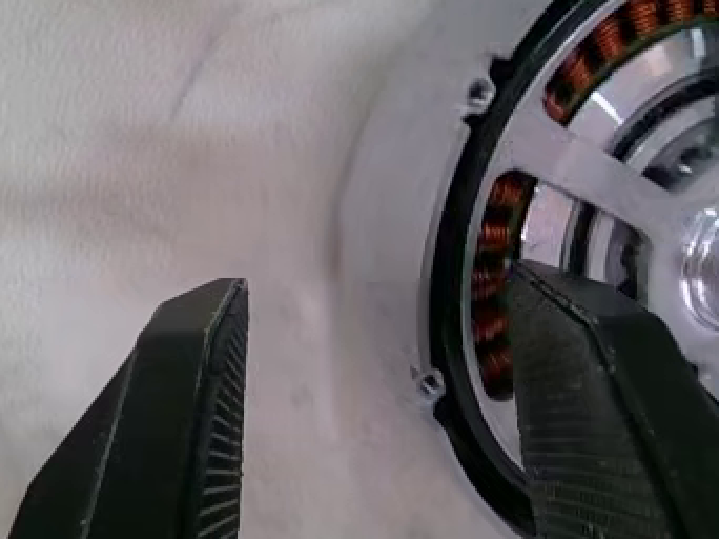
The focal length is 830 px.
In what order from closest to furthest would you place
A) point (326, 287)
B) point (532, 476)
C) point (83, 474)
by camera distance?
point (83, 474) < point (532, 476) < point (326, 287)

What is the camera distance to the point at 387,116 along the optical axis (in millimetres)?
135

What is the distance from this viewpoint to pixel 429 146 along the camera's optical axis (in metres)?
0.119

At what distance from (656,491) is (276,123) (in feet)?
0.283

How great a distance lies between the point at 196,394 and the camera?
0.070 metres

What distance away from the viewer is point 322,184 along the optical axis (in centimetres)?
13.8

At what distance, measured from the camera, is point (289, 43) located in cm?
12.8

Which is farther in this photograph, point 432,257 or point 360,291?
point 360,291

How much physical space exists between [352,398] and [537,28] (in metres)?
0.072

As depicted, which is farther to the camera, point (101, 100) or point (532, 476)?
point (101, 100)

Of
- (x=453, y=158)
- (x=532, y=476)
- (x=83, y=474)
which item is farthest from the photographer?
(x=453, y=158)

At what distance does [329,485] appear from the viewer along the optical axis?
15.4cm

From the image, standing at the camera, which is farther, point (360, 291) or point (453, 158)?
point (360, 291)

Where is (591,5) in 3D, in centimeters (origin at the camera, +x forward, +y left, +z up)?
(11.8, -3.3, 3.8)

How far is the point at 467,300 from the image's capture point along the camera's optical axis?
12.4 centimetres

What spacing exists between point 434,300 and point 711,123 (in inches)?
2.08

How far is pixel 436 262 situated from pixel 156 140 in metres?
0.047

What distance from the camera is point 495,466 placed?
134 millimetres

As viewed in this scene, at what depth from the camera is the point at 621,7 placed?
12.1 centimetres

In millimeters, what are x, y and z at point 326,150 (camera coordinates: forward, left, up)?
(136, 5, 20)

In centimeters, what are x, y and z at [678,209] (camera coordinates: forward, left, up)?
(13.0, -4.9, 0.9)

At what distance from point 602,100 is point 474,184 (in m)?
0.024

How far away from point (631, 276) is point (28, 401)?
0.099 meters
